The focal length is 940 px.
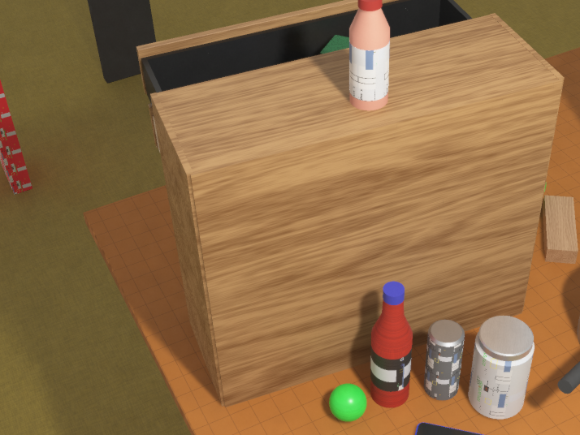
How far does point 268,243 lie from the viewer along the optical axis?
49.89 inches

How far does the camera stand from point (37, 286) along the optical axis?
285.8 cm

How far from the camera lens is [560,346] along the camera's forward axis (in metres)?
1.52

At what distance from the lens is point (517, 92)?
4.112 feet

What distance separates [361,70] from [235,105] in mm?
178

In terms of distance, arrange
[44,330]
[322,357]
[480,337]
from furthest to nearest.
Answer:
[44,330]
[322,357]
[480,337]

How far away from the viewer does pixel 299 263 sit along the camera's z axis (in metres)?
1.31

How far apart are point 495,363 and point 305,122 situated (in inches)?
17.33

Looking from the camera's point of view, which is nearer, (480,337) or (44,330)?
(480,337)

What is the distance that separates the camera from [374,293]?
140.9 cm

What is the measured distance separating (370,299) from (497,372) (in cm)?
21.4

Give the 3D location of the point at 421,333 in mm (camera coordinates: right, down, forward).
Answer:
(210, 186, 1512)

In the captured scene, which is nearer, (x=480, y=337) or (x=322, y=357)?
(x=480, y=337)

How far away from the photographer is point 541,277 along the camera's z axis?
5.359 ft

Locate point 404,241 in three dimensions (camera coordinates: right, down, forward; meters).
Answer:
(0.166, 0.035, 1.360)

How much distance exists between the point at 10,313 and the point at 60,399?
381mm

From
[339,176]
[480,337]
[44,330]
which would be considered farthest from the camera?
[44,330]

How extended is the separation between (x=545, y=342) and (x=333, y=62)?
58.3 cm

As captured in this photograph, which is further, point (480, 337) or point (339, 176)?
point (480, 337)

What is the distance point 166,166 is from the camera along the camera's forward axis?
1321 millimetres

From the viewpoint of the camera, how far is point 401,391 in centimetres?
142.2

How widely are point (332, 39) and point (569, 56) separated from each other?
2.952 feet

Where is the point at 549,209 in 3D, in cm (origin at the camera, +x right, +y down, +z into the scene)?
(47.3, -1.4, 171.8)
